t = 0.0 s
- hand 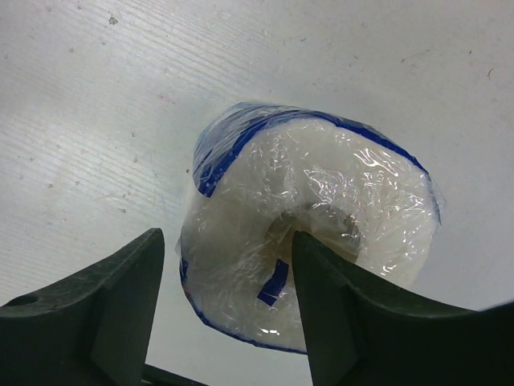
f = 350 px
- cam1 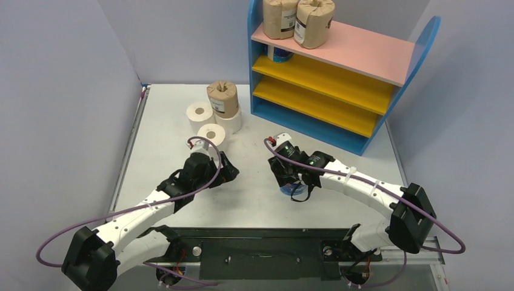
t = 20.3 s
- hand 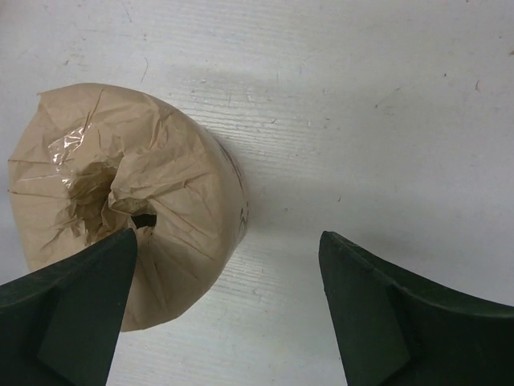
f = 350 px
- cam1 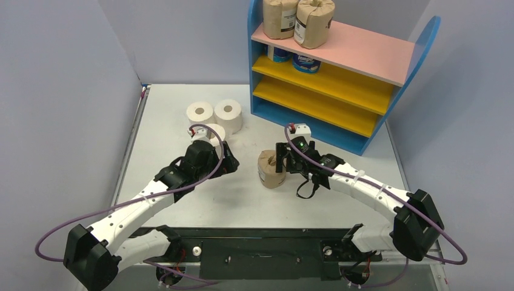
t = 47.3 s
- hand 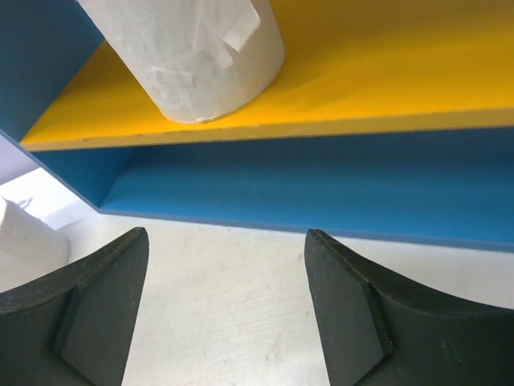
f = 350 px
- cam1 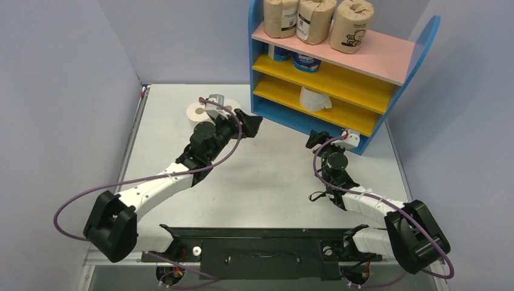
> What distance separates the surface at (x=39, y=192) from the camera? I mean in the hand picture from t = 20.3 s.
Approximately 5.7 inches.
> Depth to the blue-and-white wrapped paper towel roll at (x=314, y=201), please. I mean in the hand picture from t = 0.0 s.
Approximately 5.2 inches.
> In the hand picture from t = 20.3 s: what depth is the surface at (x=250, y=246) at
Approximately 10.2 inches.
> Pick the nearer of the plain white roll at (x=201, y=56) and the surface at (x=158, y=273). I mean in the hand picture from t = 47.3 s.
The plain white roll at (x=201, y=56).
